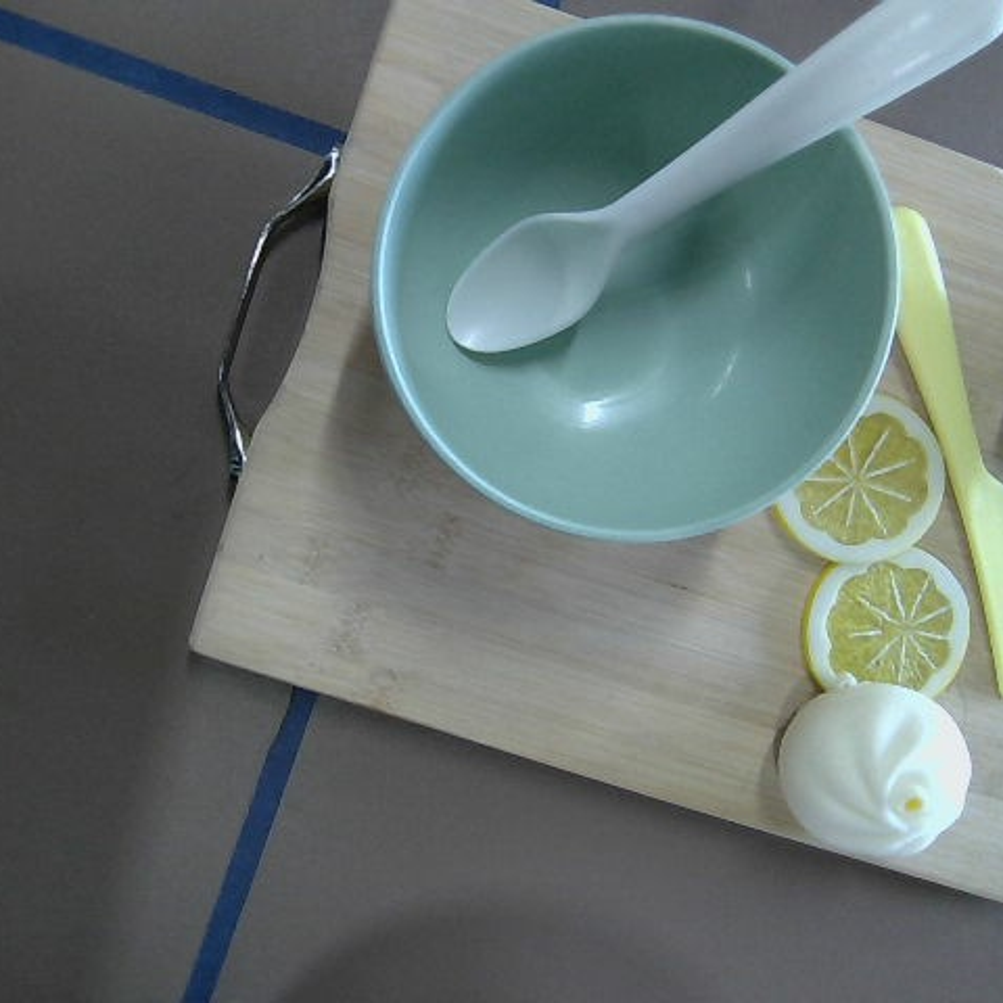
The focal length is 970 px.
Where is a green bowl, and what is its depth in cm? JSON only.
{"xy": [728, 360], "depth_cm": 28.9}
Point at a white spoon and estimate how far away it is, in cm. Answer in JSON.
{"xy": [533, 283], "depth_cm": 28.5}
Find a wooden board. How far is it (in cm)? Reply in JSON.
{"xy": [375, 586], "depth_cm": 32.4}
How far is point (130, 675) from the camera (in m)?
0.332
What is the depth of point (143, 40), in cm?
31.9
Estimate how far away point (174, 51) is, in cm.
32.0
